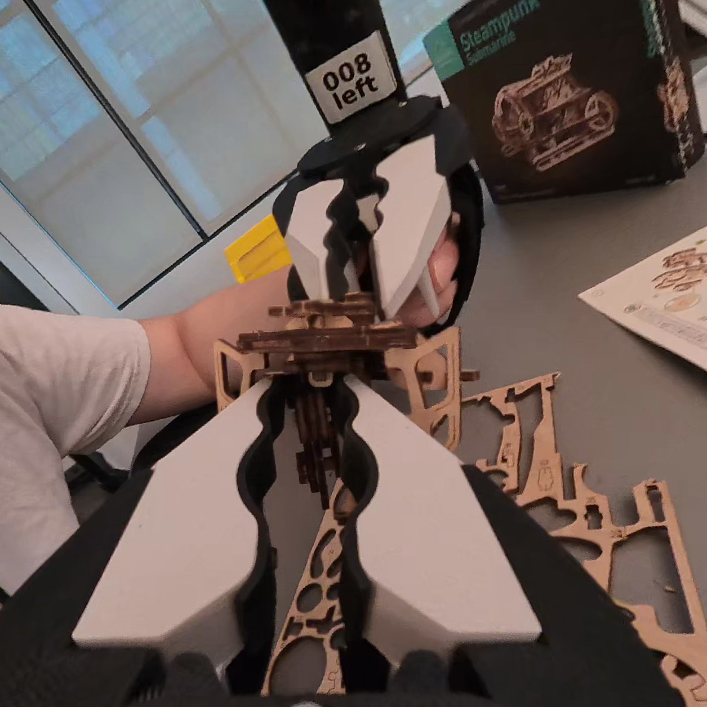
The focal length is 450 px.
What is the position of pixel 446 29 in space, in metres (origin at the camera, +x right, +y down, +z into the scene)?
(0.074, -0.267, 0.438)

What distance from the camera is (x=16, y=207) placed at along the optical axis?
2485 millimetres

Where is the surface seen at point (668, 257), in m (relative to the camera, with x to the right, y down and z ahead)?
(0.183, -0.051, 0.297)

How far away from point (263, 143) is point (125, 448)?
203.0cm

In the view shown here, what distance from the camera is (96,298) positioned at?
2707mm

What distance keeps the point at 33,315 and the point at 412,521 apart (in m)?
0.44

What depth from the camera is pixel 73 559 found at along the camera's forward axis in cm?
6.7

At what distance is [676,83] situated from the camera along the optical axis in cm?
33.9

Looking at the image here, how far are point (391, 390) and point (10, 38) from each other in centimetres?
315.7

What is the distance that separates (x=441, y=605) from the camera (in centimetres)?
6.4

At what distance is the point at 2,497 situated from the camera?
29.0 cm

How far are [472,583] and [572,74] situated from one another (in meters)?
0.41

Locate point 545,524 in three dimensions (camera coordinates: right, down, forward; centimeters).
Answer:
(8.0, 7.4, 19.1)

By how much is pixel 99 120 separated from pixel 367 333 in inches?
122.83

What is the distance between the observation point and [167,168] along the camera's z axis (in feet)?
9.07

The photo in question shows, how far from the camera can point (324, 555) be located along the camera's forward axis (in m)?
0.23

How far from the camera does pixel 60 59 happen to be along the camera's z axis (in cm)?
249.3
